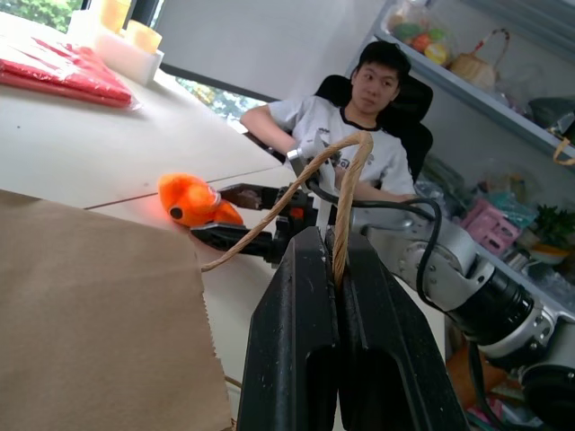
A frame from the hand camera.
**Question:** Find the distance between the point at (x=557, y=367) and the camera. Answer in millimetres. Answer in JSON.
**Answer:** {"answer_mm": 277}

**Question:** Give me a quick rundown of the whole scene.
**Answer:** A robot arm's gripper is reaching toward an orange toy-like object on a white table, with brown paper and red plastic packaging nearby. A young man in a white T-shirt sits in a black chair behind the arm. Shelves with assorted items run along the right side, and dark gripper fingers with a twisted paper cord are in the foreground.

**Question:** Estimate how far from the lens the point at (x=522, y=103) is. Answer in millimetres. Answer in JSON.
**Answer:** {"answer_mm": 1271}

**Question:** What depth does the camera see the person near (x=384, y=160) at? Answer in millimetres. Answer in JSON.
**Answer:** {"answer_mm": 1133}

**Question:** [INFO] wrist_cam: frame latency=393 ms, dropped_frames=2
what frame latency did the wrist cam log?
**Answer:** The wrist cam logged a frame latency of 393 ms.

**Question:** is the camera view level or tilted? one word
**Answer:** Tilted

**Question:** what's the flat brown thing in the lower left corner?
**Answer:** a brown paper bag or sheet

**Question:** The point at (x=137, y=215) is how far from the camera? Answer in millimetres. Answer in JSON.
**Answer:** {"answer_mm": 352}

